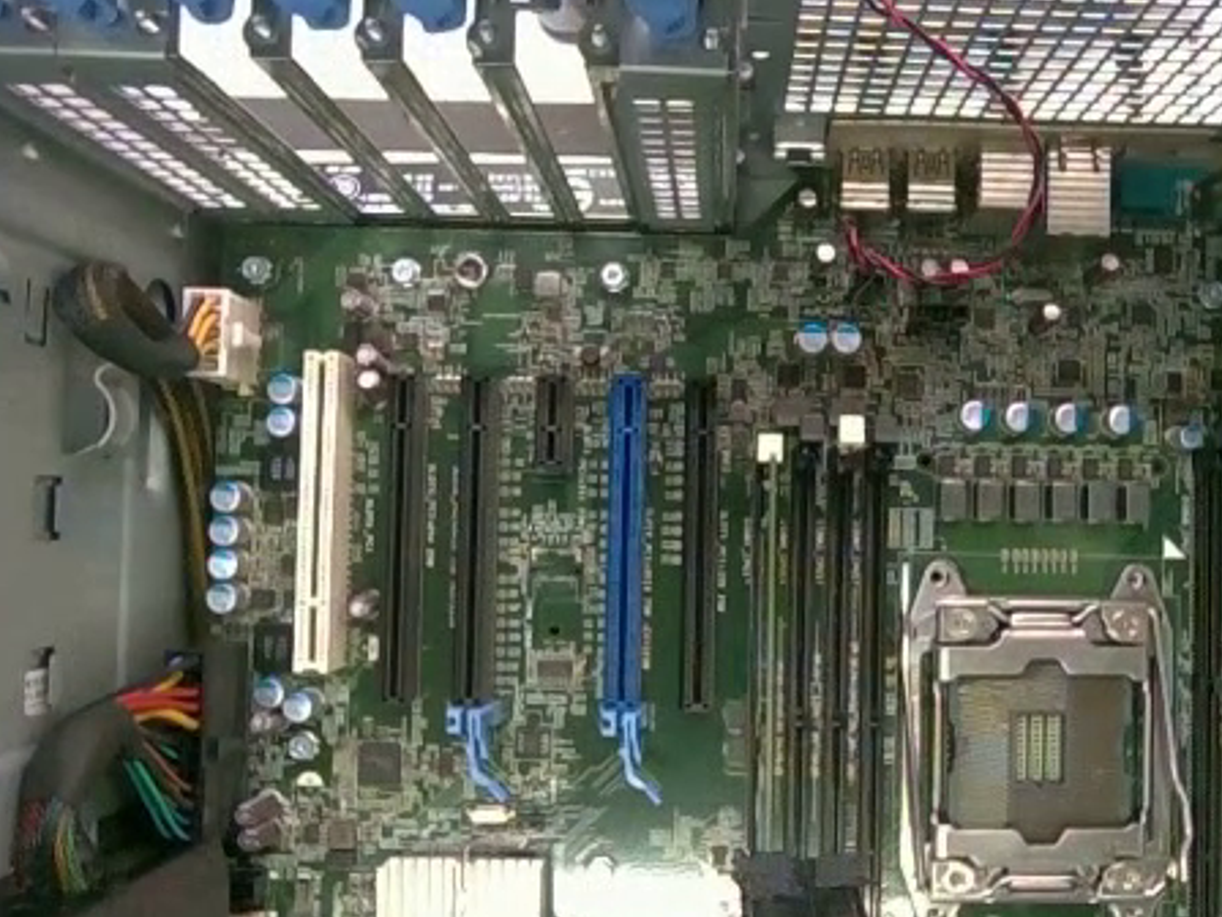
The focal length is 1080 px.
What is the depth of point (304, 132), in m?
0.234
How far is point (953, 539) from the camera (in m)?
0.303
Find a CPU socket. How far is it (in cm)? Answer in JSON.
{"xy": [1043, 795], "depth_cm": 29.8}
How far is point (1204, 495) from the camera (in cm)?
30.3
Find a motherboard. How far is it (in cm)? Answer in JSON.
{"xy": [661, 563], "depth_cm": 30.1}
